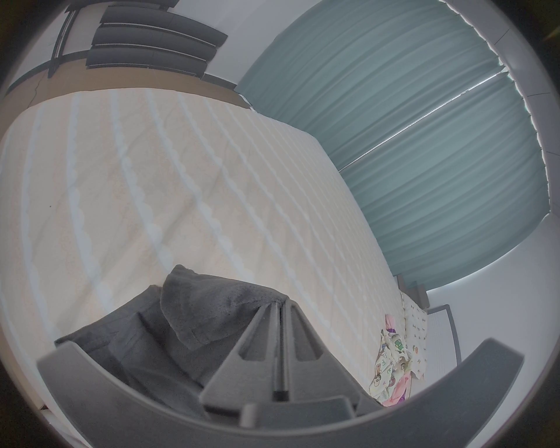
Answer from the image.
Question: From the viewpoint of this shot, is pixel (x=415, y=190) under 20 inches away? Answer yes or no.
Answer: no

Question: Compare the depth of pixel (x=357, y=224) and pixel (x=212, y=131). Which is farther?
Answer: pixel (x=357, y=224)

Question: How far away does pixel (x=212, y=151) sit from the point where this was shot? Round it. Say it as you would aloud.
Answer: ten inches

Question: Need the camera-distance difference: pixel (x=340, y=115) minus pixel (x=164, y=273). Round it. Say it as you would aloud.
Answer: forty-two inches

